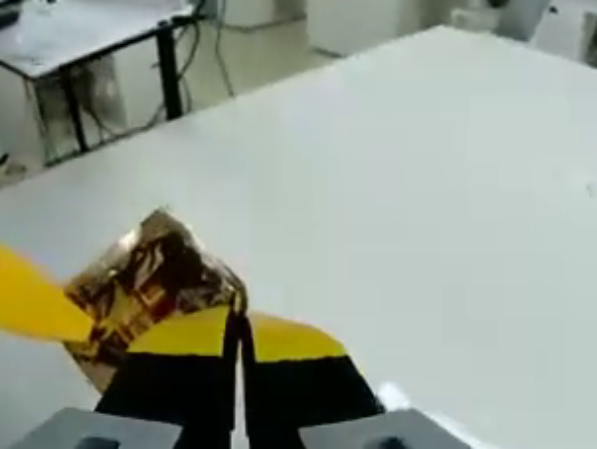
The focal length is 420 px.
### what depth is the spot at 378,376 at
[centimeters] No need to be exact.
26 cm from the camera.

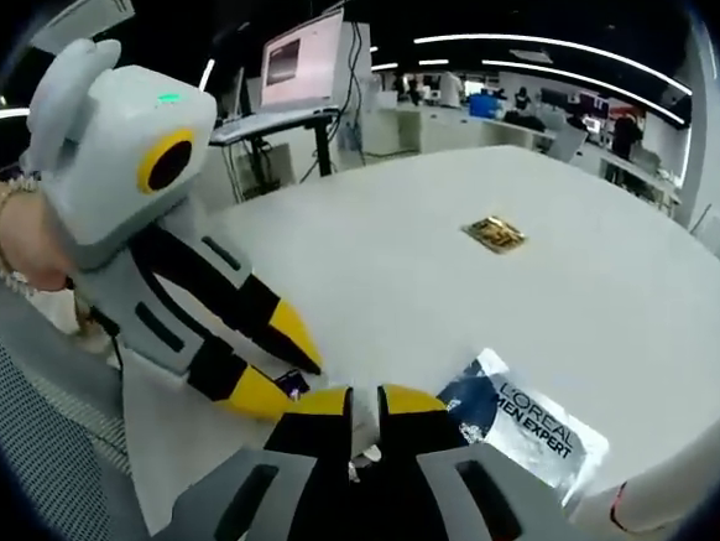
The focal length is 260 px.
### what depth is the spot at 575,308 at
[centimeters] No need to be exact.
17 cm from the camera.

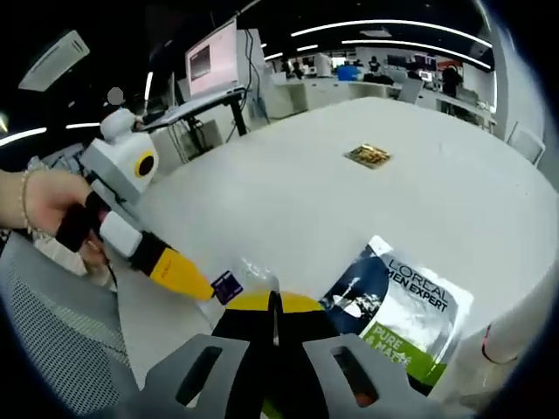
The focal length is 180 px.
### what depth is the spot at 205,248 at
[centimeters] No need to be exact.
18 cm from the camera.

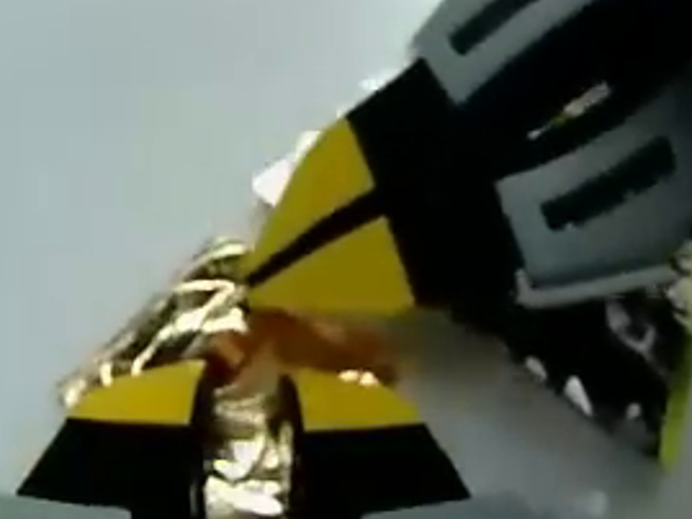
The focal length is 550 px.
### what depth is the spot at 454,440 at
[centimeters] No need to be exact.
14 cm from the camera.

